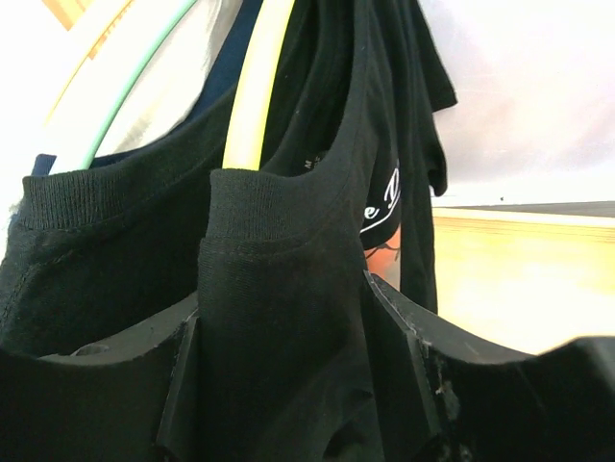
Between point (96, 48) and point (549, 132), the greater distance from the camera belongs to point (549, 132).
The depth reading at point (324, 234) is 123 mm.
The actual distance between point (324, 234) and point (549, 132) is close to 524 mm.
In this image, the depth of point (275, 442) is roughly 122 mm.
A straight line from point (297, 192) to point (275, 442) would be 81 mm long.
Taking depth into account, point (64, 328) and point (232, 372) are 62 mm apart.
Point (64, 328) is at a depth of 124 mm.
